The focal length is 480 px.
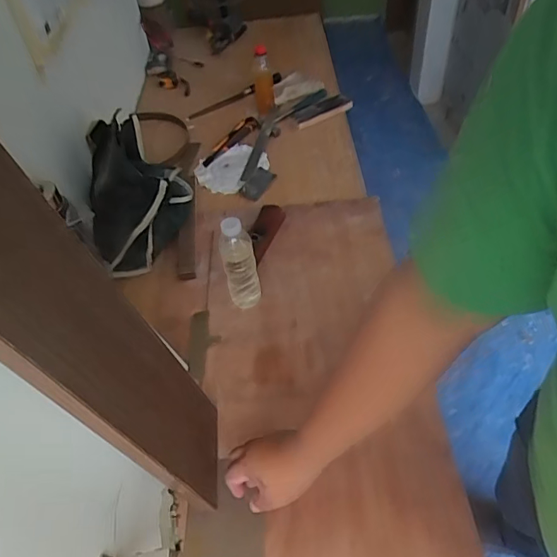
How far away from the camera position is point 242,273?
0.826 m

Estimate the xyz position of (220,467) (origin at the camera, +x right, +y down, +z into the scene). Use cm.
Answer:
(-8.3, 26.9, 68.4)

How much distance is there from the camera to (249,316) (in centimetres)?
86.3

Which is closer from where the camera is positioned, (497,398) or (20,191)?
(20,191)

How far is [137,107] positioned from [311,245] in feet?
2.528

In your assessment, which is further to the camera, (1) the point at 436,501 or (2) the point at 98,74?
(2) the point at 98,74

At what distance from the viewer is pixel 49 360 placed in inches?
15.24

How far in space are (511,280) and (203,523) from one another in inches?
20.38

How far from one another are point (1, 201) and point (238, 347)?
498 mm

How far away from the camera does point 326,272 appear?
3.006ft

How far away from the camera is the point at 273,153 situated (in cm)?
118.4

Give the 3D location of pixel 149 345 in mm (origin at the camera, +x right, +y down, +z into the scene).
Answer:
(-155, 81, 578)

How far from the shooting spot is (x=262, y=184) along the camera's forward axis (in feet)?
3.814

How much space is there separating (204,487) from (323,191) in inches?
27.22

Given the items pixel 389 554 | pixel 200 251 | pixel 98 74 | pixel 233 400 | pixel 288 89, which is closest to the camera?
pixel 389 554

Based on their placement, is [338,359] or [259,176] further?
[259,176]

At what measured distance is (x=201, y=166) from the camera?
1.189 meters

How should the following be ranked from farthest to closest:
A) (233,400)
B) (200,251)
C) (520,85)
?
(200,251) > (233,400) > (520,85)

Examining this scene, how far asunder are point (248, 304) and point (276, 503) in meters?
0.392

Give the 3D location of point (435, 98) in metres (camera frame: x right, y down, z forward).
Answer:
(0.739, -0.846, 2.262)

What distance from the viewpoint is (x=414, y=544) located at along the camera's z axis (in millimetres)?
609

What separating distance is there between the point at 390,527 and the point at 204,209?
0.721 m

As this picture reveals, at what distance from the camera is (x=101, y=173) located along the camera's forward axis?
92.1cm
